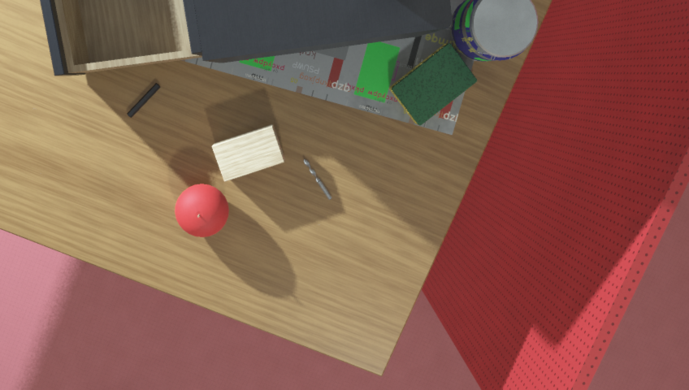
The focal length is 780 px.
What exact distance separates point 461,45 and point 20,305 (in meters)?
1.476

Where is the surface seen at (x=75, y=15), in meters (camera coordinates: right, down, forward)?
(-0.336, -0.224, 0.971)

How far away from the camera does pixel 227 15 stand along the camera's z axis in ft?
2.642

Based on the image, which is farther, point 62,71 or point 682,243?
point 682,243

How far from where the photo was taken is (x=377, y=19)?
81.6 centimetres

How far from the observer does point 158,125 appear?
3.391ft

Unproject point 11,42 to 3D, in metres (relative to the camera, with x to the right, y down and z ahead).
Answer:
(-0.430, -0.197, 1.004)

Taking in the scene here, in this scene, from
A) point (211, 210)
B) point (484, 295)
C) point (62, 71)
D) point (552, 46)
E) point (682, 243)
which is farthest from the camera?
point (682, 243)

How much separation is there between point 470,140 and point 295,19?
0.355 m

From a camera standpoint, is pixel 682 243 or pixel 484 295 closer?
pixel 484 295

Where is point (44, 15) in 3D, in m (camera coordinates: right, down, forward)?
(-0.348, -0.208, 0.902)

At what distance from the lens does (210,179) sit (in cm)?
104.9

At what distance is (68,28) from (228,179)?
0.265m

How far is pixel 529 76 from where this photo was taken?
5.677 ft

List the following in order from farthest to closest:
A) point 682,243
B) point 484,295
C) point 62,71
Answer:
1. point 682,243
2. point 484,295
3. point 62,71

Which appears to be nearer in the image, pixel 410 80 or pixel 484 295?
pixel 410 80

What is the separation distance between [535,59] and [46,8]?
114.0 centimetres

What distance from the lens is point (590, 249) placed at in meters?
1.114

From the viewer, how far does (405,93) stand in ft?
3.335

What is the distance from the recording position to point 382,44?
103.6cm

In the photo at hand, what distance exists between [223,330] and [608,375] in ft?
3.459

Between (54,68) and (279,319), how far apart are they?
0.444 m

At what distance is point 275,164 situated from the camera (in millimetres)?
1007
